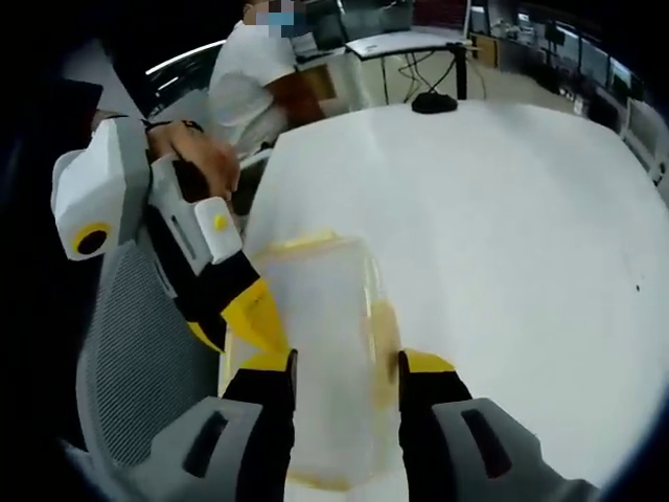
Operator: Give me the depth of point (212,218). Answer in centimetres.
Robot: roughly 8.9 cm
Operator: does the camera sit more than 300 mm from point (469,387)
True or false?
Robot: false
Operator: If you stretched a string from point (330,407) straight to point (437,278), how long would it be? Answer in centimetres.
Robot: roughly 15.5 cm
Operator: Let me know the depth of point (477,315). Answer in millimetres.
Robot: roughly 168 mm
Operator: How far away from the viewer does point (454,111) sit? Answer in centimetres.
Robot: roughly 34.2 cm
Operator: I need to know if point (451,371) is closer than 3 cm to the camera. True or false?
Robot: false
